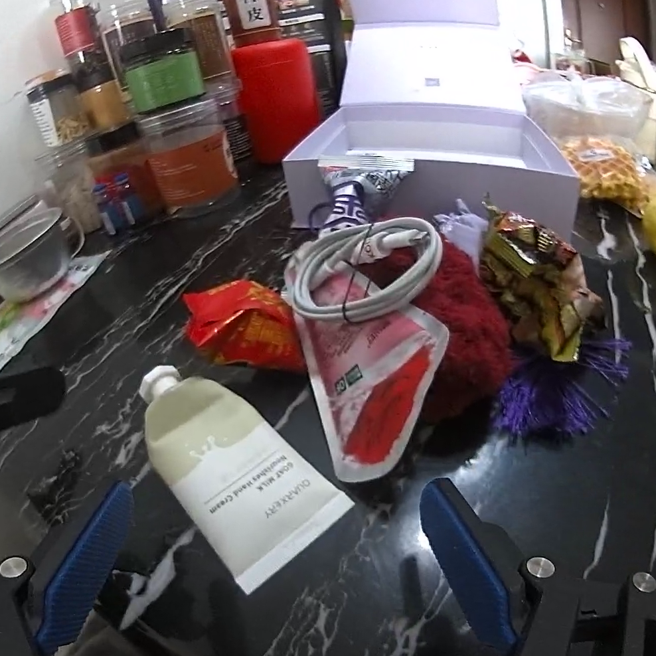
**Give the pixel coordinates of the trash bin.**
This photo doesn't show any trash bin.

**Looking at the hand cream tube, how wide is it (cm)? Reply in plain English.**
4.8 cm or so.

